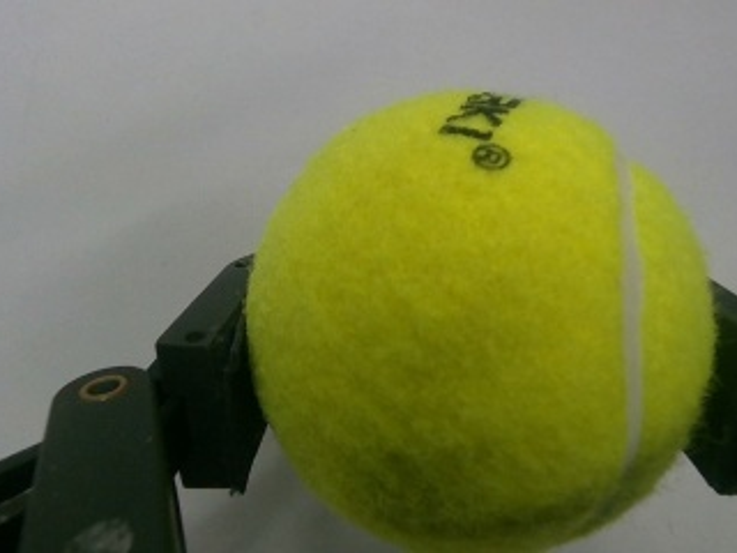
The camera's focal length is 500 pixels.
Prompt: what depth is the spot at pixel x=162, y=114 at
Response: I'd say 153 millimeters.

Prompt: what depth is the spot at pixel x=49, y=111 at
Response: I'd say 148 millimeters.

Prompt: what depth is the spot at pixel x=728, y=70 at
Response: I'd say 205 millimeters.

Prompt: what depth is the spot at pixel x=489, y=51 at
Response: I'd say 186 millimeters.

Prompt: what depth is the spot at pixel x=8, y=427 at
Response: I'd say 114 millimeters.

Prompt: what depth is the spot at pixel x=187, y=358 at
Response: I'd say 69 millimeters.

